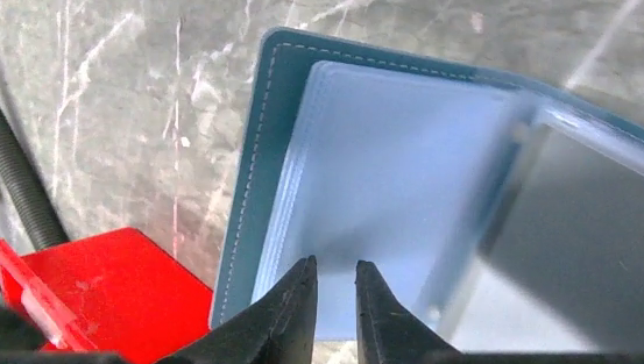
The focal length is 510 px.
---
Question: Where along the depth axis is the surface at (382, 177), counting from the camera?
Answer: About 0.138 m.

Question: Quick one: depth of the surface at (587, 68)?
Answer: Somewhere near 0.133 m.

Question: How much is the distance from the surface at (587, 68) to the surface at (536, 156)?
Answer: They're about 0.027 m apart.

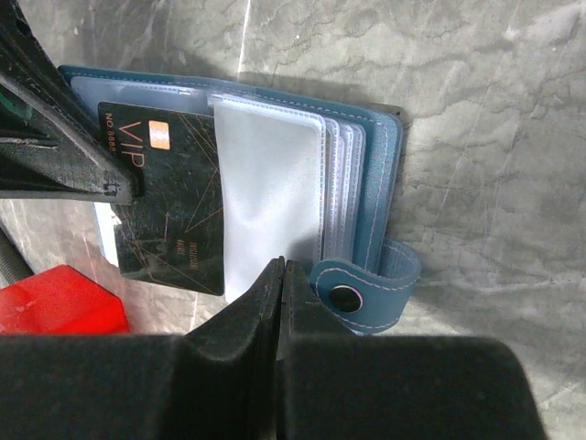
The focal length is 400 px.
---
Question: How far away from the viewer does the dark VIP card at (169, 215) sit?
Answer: Estimated at 0.179 m.

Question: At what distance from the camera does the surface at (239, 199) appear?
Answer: Roughly 0.157 m.

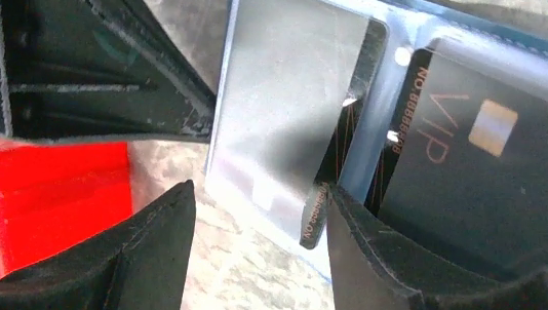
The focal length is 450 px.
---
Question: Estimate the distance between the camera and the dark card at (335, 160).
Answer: About 0.141 m.

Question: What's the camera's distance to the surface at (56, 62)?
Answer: The camera is 0.156 m from the surface at (56, 62).

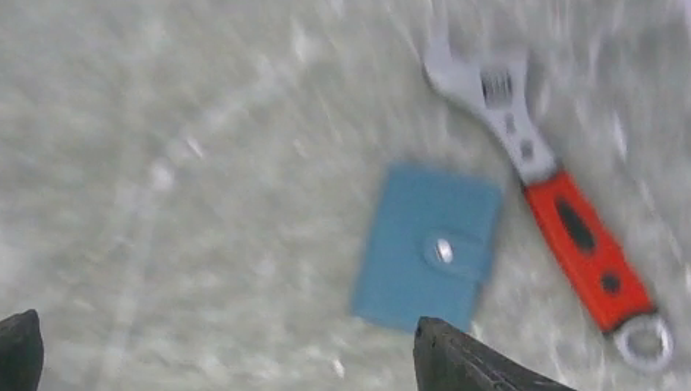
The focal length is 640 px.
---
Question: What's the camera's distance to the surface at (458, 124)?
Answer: The camera is 0.457 m from the surface at (458, 124).

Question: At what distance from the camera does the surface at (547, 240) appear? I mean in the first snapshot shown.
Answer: Looks like 0.142 m.

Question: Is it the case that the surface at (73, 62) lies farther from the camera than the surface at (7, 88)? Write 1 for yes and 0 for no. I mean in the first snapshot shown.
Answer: 0

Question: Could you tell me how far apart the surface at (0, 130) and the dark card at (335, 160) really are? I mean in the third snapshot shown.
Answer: Somewhere around 0.117 m.

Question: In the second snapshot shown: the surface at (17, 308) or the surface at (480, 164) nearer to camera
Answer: the surface at (480, 164)

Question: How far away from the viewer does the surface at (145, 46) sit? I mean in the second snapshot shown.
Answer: Around 0.185 m.

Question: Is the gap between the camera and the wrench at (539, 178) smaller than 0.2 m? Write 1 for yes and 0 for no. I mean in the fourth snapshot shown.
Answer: 0

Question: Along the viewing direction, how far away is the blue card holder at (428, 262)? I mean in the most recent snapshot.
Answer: Approximately 0.428 m.

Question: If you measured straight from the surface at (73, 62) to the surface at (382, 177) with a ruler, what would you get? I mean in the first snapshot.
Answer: About 0.301 m, straight-line.

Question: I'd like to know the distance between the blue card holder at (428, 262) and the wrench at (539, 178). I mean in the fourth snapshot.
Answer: roughly 0.089 m

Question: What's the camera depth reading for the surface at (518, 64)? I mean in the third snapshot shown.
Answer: The surface at (518, 64) sits about 0.094 m away.

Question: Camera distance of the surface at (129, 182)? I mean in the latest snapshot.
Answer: Roughly 0.460 m from the viewpoint.

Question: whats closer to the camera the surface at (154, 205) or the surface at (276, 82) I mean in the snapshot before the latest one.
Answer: The surface at (154, 205).

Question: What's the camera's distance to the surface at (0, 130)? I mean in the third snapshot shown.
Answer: I'd say 0.155 m.

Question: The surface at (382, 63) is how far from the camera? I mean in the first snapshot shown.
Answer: About 0.127 m from the camera.

